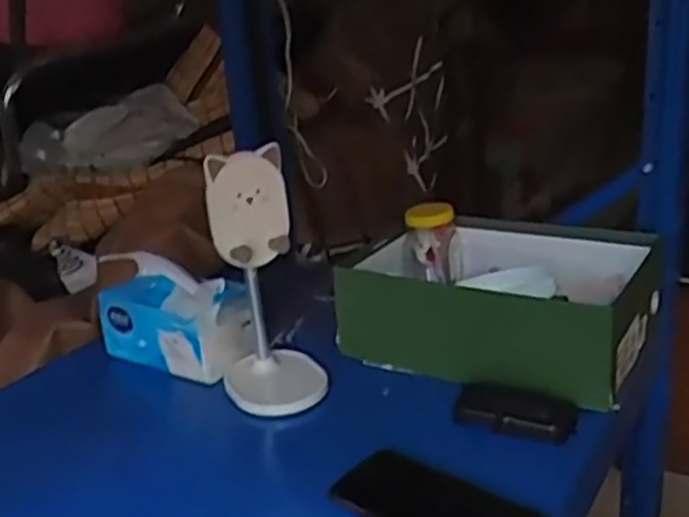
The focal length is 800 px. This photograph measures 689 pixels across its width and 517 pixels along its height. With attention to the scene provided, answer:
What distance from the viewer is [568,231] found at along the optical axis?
2.948 feet

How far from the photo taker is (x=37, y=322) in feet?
3.97

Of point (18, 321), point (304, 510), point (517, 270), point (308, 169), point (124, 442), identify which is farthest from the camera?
point (308, 169)

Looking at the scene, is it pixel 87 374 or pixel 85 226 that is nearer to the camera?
pixel 87 374

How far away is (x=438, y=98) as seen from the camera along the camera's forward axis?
2.10 metres

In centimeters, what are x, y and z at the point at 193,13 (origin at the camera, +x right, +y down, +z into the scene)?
(-32.8, -53.2, 173.4)

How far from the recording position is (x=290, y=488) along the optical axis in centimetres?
75.9

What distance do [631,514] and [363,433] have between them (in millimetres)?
485

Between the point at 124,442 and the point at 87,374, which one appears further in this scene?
the point at 87,374

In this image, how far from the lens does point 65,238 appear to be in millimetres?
1418

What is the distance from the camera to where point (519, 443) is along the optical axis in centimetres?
72.0

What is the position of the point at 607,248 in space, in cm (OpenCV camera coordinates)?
(28.4, -1.1, 86.5)

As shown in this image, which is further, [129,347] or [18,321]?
[18,321]

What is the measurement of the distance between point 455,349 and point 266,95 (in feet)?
1.88

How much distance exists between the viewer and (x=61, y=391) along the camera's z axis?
963 millimetres

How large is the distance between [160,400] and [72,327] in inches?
12.97

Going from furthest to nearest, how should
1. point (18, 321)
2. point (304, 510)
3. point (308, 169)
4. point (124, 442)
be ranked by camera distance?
1. point (308, 169)
2. point (18, 321)
3. point (124, 442)
4. point (304, 510)

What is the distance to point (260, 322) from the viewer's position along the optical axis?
0.85 meters

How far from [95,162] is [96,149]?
7.6 centimetres

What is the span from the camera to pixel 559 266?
913 millimetres

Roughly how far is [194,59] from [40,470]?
1.04m

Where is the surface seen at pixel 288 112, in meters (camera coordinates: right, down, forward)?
(-0.094, -0.245, 1.336)

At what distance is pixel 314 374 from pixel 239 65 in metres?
0.56
